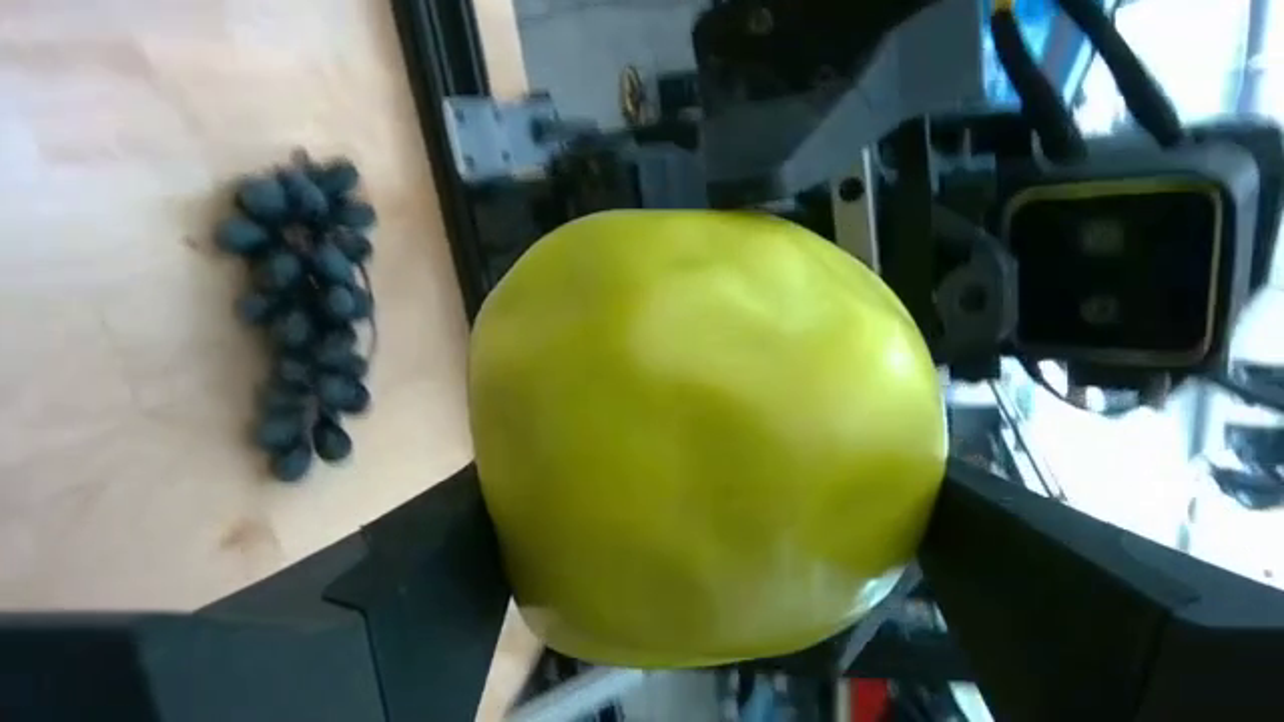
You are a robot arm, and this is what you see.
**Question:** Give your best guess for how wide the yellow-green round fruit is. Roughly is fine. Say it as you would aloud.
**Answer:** Sixty-four millimetres

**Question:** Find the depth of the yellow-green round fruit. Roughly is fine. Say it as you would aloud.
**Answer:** Seventy-seven millimetres

